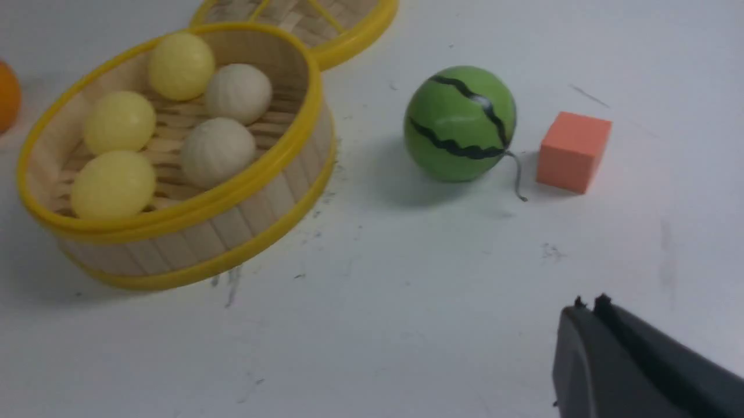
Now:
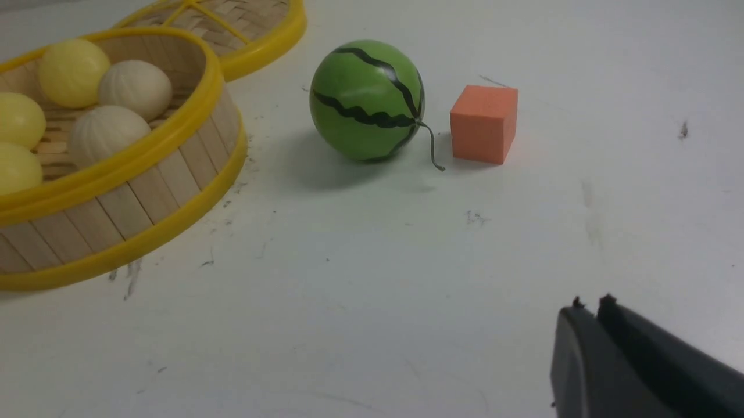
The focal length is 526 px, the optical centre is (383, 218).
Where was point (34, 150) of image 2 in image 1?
[144, 146]
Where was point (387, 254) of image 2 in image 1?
[468, 285]
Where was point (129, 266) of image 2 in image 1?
[229, 272]
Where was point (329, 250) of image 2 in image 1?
[414, 274]
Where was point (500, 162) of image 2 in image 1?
[582, 192]
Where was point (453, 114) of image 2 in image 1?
[544, 145]
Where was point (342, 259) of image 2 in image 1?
[426, 286]
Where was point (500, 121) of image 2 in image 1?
[590, 157]
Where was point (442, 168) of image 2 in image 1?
[524, 199]
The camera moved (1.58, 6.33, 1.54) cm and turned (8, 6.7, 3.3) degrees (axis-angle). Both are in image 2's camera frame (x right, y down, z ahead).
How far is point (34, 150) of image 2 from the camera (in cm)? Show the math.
Match in image 1: (144, 146)
Lens distortion: small
With the camera's turn undone = (144, 146) rotated by (-8, -6.7, -3.3) degrees = (66, 234)
Parallax in y = 234 - 150 = 84 px
Pixels from centre = 234 - 218 = 16 px
Depth = (focal length * move down - pixels from centre * move ahead) / parallax = (526 * 6.33 - 16 * 1.54) / 84 = (3329.58 - 24.64) / 84 = 3304.94 / 84 = 39.3 cm
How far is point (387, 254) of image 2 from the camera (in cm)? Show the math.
Match in image 1: (468, 285)
Lens distortion: small
With the camera's turn undone = (468, 285) rotated by (-8, -6.7, -3.3) degrees = (413, 357)
Parallax in y = 357 - 254 = 103 px
Pixels from centre = 357 - 218 = 139 px
Depth = (focal length * move down - pixels from centre * move ahead) / parallax = (526 * 6.33 - 139 * 1.54) / 103 = (3329.58 - 214.06) / 103 = 3115.52 / 103 = 30.2 cm
